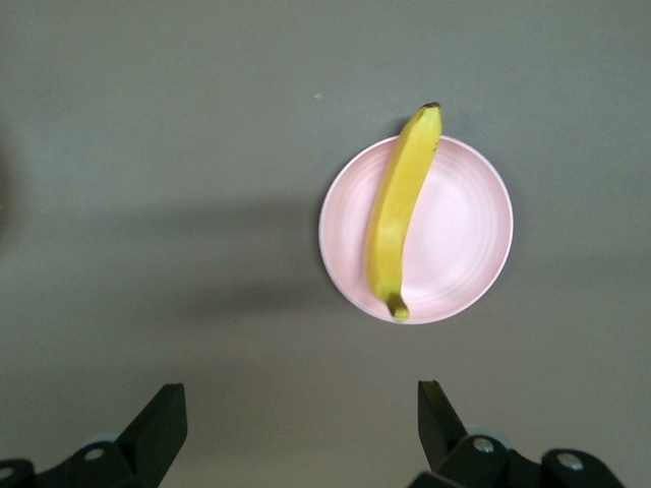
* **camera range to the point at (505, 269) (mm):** 432
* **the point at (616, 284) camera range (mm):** 432
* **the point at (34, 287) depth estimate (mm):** 448
